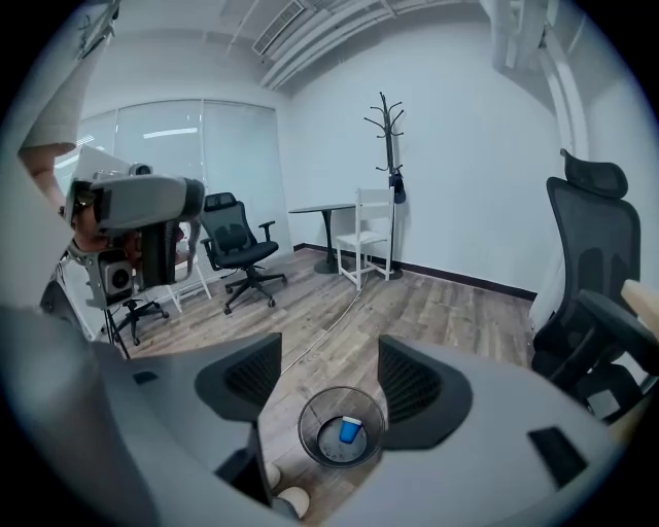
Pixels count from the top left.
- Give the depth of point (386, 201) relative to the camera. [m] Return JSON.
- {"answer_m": 1.13}
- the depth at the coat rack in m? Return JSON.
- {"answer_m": 1.14}
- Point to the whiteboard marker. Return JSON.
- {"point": null}
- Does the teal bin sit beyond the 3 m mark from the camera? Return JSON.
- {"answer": null}
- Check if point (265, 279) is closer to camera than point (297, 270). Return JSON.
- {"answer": true}
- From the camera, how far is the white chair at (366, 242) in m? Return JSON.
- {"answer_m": 1.22}
